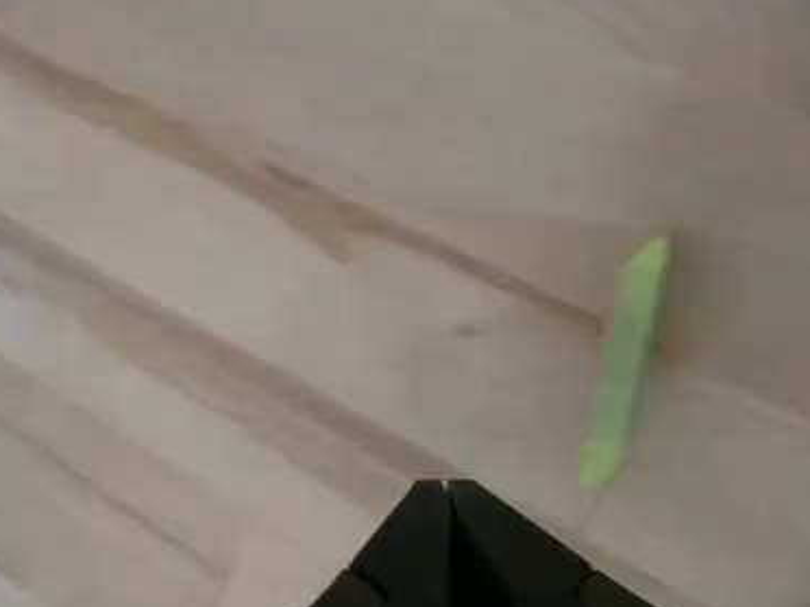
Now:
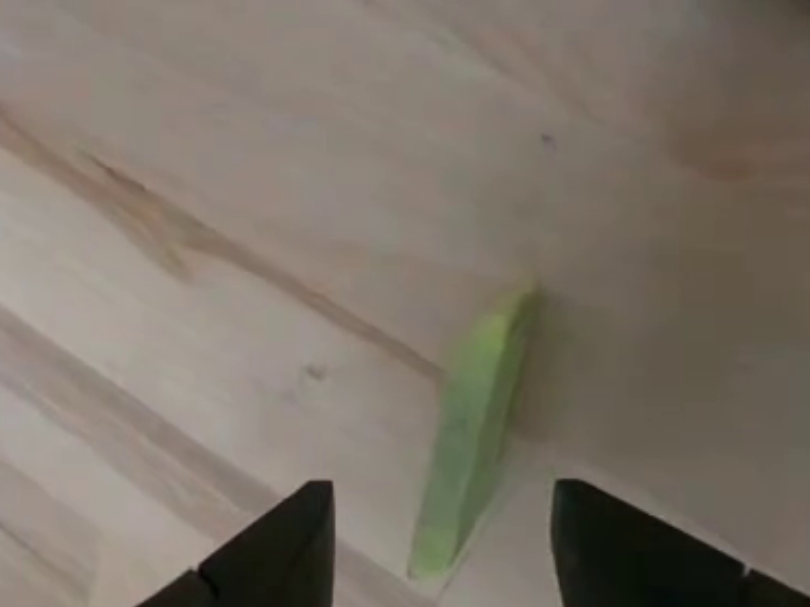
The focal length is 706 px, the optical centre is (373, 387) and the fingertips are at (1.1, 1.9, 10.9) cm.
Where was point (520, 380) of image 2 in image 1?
[661, 315]
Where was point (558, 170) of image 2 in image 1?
[689, 132]
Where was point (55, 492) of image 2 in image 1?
[200, 477]
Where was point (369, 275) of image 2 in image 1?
[517, 238]
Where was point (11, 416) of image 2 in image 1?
[162, 408]
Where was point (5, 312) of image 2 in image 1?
[167, 309]
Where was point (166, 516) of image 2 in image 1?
[312, 485]
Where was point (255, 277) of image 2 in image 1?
[412, 250]
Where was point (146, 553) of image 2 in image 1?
[289, 525]
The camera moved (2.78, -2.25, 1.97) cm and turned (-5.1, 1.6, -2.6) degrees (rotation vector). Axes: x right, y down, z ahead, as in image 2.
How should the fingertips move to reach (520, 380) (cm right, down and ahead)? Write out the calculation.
Same point in image 1: (661, 315)
Lens distortion: small
With the camera's turn undone = (661, 315) rotated by (5.1, -1.6, 2.6) degrees = (646, 265)
Shift in x = 646 - 520 = 126 px
Pixels from centre = 646 - 373 = 273 px
Depth = (focal length · move right - pixels from centre · move ahead) / shift = (706 · 2.78 - 273 · 1.97) / 126 = (1962.68 - 537.81) / 126 = 1424.87 / 126 = 11.3 cm
Right of the camera = (x - centre x) · depth / focal length = (520 - 373) · 11.3 / 706 = 2.4 cm
Down from the camera = (y - centre y) · depth / focal length = (380 - 387) · 11.3 / 706 = -0.1 cm
Offset = (right, down, depth) - fingertips = (2.4, -0.1, 11.3) - (1.1, 1.9, 10.9) = (1.3, -2.0, 0.4) cm
Between the fingers? maybe
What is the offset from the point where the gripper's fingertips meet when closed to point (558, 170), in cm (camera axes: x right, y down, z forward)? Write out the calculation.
Same point in image 1: (689, 132)
Lens distortion: small
With the camera's turn undone = (689, 132) rotated by (5.1, -1.6, 2.6) degrees = (689, 77)
Shift in x = 689 - 558 = 131 px
Pixels from centre = 689 - 373 = 316 px
Depth = (focal length · move right - pixels from centre · move ahead) / shift = (706 · 2.78 - 316 · 1.97) / 131 = (1962.68 - 622.52) / 131 = 1340.16 / 131 = 10.2 cm
Right of the camera = (x - centre x) · depth / focal length = (558 - 373) · 10.2 / 706 = 2.7 cm
Down from the camera = (y - centre y) · depth / focal length = (170 - 387) · 10.2 / 706 = -3.1 cm
Offset = (right, down, depth) - fingertips = (2.7, -3.1, 10.2) - (1.1, 1.9, 10.9) = (1.6, -5.0, -0.7) cm
Between the fingers? no
